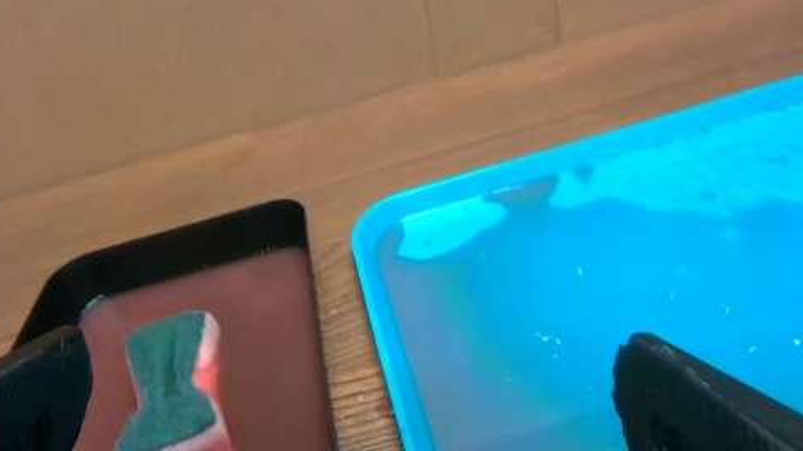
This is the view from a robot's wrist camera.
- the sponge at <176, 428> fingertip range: 20.1 centimetres.
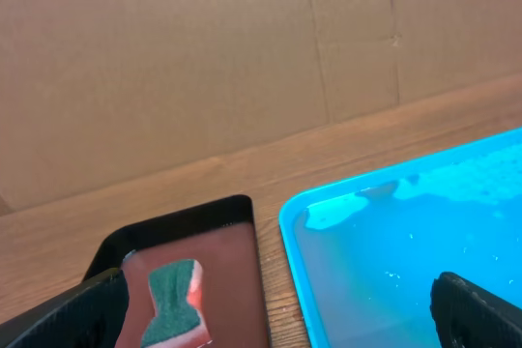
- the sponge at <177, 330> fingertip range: 19.8 centimetres.
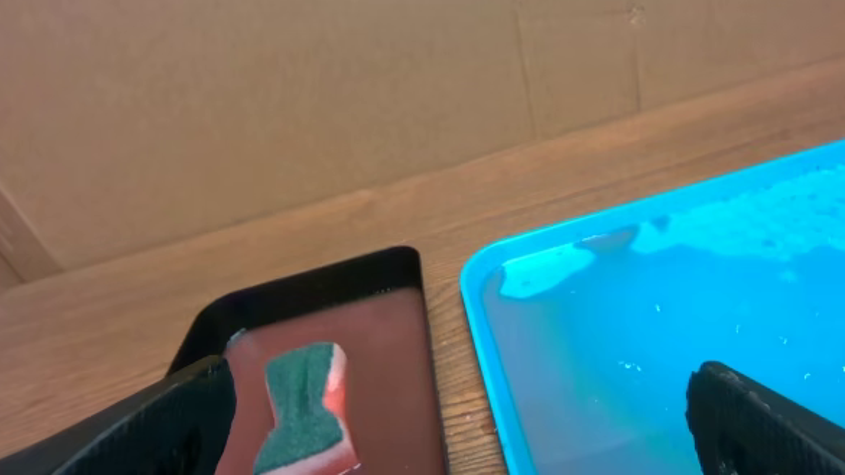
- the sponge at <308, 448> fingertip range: 19.8 centimetres.
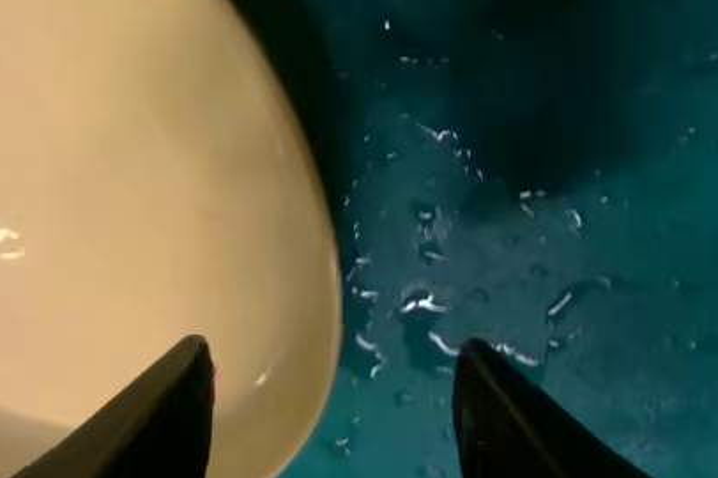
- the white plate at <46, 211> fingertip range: 7.8 centimetres.
